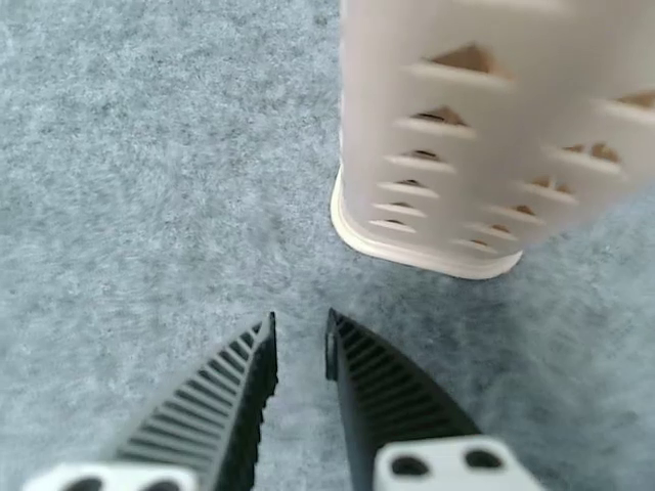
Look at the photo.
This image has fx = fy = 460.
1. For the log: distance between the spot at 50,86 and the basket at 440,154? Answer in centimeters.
14.6
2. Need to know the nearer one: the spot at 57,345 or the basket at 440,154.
basket at 440,154
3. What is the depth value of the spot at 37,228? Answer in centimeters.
15.6
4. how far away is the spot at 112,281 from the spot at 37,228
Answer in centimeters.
3.2
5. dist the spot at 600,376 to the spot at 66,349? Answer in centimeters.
17.0
